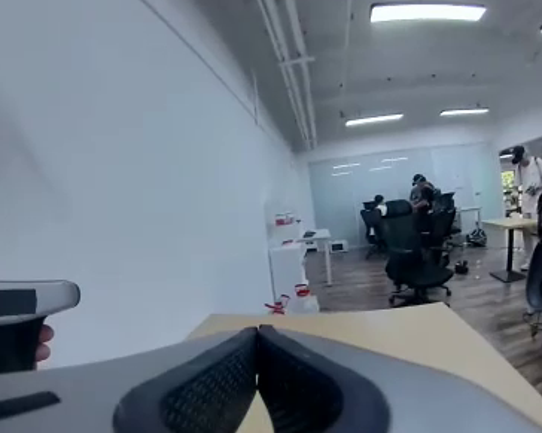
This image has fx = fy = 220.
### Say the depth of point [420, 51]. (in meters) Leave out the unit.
2.7

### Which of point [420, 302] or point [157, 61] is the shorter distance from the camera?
point [157, 61]

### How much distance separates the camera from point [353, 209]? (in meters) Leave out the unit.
4.3

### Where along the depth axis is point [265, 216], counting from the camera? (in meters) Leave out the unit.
2.0

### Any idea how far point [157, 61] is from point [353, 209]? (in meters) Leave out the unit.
4.1

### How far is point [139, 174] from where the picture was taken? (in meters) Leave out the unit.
0.7

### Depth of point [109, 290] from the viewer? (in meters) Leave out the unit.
0.5

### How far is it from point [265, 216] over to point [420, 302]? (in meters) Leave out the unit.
1.9

